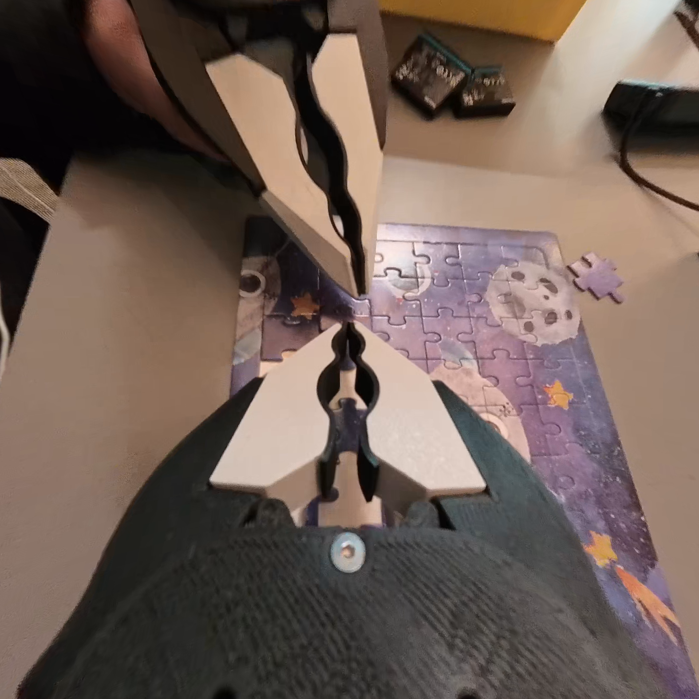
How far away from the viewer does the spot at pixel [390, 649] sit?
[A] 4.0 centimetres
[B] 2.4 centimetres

[A]

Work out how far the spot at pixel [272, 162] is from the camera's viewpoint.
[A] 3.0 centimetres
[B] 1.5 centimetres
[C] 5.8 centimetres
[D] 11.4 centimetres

[D]

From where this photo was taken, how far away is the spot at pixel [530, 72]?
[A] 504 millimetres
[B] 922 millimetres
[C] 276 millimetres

[C]

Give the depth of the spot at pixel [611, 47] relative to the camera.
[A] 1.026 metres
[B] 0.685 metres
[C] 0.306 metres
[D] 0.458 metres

[C]

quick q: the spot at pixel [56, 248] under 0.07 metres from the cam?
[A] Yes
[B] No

[B]

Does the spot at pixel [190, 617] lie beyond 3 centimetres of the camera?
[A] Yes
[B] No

[A]

